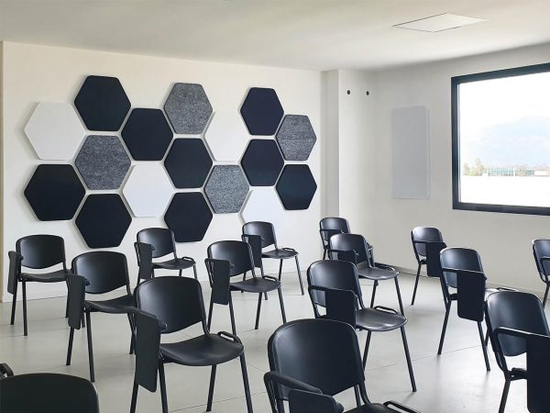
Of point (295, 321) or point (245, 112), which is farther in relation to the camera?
point (245, 112)

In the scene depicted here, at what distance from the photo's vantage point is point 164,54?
7301 millimetres

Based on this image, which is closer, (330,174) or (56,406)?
(56,406)

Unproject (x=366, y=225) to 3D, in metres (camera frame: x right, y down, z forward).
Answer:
(1.30, 0.27, 8.89)

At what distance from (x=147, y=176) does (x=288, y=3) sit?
10.3ft

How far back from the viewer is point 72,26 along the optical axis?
5.85 m

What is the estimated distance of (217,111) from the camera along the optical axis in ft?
25.9

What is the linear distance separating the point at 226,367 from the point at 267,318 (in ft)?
4.74

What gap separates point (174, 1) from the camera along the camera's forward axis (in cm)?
500

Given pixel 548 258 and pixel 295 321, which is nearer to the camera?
pixel 295 321

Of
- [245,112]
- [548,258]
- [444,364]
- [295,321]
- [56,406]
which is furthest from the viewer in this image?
[245,112]

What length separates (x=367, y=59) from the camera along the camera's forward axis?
7.77 meters

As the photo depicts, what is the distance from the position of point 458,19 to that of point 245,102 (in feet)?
10.6

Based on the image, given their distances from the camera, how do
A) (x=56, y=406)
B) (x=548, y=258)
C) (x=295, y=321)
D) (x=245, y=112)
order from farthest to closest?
(x=245, y=112) → (x=548, y=258) → (x=295, y=321) → (x=56, y=406)

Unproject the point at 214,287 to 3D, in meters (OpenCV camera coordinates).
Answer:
(-0.48, 0.63, 4.85)

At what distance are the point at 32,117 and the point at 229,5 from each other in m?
2.78

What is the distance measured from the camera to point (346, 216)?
870 centimetres

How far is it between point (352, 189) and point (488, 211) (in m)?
2.00

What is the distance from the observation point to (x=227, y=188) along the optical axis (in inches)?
313

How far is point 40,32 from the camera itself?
608cm

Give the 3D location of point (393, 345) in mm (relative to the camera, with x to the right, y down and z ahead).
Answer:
(941, 1101, 4930)

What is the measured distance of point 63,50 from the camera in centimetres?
685

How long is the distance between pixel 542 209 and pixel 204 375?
4.43 meters
